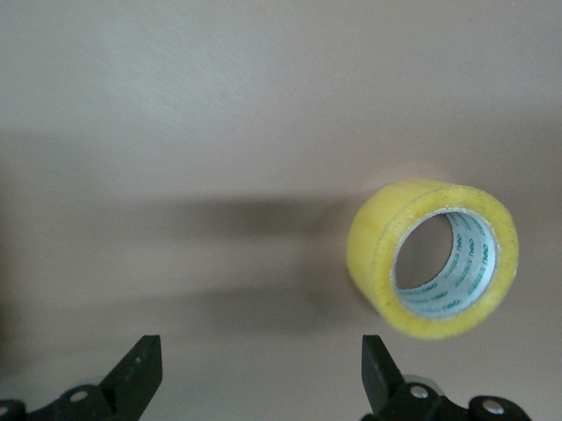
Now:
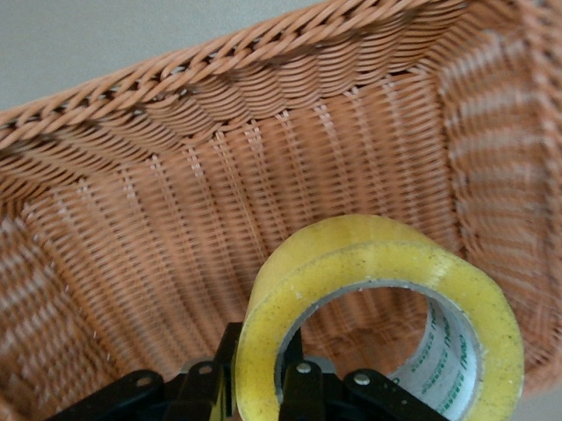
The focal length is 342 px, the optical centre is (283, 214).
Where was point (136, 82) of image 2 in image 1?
out of view
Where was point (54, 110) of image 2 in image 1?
out of view
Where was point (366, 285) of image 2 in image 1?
moved
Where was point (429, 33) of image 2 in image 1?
out of view
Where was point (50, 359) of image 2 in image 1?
out of view
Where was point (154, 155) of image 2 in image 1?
out of view
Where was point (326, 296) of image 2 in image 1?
moved
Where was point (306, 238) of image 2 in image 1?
moved
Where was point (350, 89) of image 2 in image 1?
out of view
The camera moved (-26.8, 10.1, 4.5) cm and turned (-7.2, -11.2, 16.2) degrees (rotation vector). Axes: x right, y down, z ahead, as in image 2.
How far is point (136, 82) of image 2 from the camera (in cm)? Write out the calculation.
In image 1: out of view, so can't triangulate
Depth ≈ 14.5 cm
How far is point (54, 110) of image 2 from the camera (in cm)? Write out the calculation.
In image 1: out of view, so can't triangulate
Depth ≈ 14.7 cm
